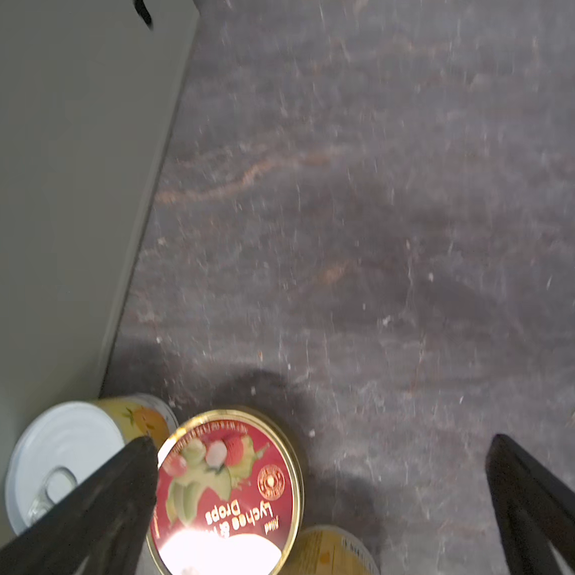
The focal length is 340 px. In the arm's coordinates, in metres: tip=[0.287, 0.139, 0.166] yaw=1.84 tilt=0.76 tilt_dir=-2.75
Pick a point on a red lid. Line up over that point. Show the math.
Red lid: pixel (225, 522)
Going straight down, the gripper lands at: (343, 406)
Error right in the picture ≈ -0.070 m
Error up in the picture ≈ -0.058 m
Picture right, in the arm's axes = (cos(yaw), sin(yaw)) = (cos(1.84), sin(1.84)) = (-0.266, 0.964)
Picture up, in the arm's axes = (-sin(yaw), cos(yaw)) = (-0.964, -0.266)
Move = error right × picture right + error up × picture up = -0.070 × (-0.266, 0.964) + (-0.058) × (-0.964, -0.266) = (0.075, -0.052) m
Goal = tip + move = (0.287, 0.139) + (0.075, -0.052) = (0.362, 0.087) m
Length of the move = √(0.075² + (-0.052)²) = 0.091 m
Lined up already (within 0.02 m)? 0.091 ≥ 0.02, so no
